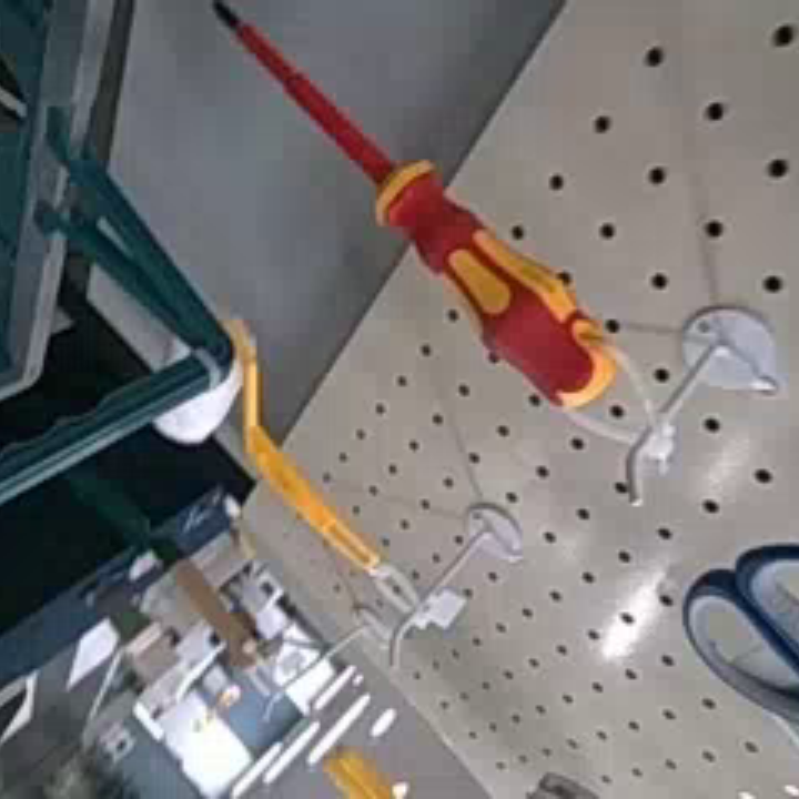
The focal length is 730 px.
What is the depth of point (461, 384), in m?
0.373
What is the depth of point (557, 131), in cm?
28.3
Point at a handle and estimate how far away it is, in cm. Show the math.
Pixel: (540, 334)
Edge pixels: (390, 178), (602, 390)
Apparent span = √((602 - 390)² + (390 - 178)²) = 300 px
Real span ≈ 9.9 cm
Distance = focal length · real span / apparent span = 730 · 9.9 / 300 = 24.1 cm
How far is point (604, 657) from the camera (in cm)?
39.9
